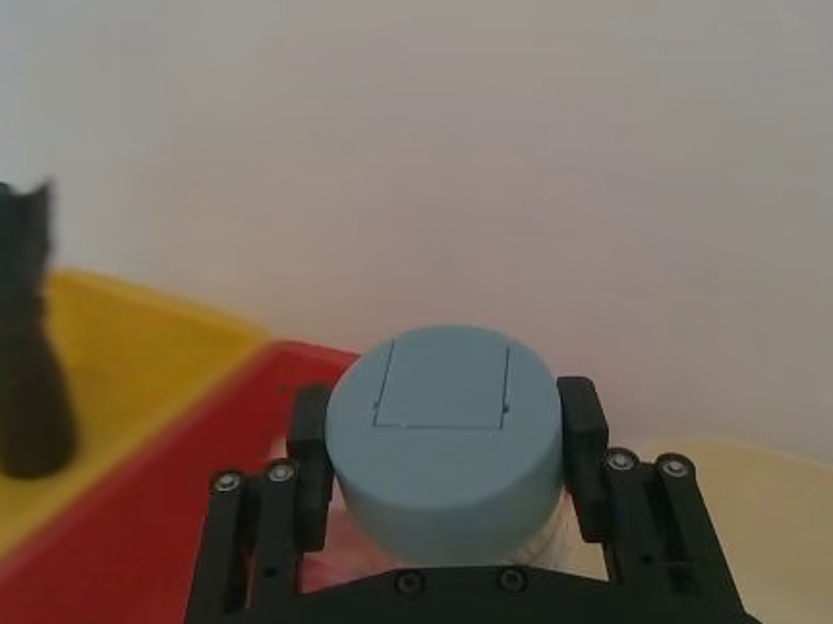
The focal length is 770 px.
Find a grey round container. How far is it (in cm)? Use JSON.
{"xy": [445, 412], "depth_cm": 15.6}
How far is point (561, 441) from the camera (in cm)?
15.3
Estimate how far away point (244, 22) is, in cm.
45.4
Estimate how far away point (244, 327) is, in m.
0.43
